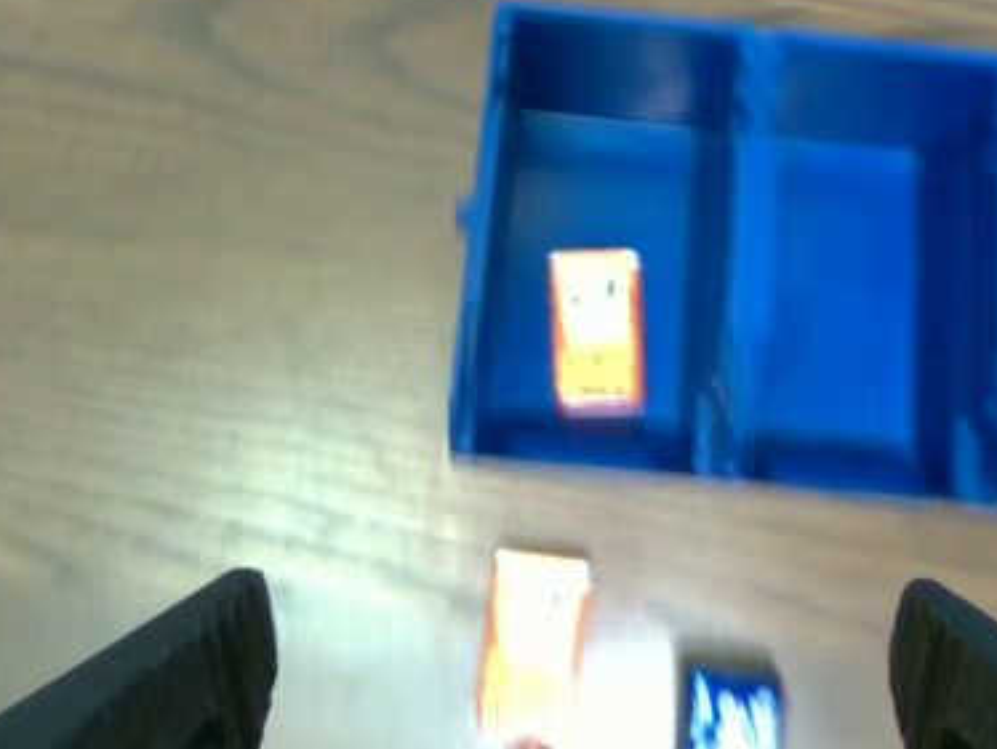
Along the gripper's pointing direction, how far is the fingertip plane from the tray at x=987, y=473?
19.6 centimeters.
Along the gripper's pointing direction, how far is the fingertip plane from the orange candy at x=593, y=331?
24.2 centimeters.
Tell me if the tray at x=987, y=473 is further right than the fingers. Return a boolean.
True
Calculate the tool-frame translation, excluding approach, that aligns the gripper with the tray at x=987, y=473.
Right by 14.3 centimeters, down by 11.9 centimeters.
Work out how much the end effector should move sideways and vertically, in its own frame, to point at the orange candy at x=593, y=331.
Left by 0.5 centimeters, down by 9.0 centimeters.
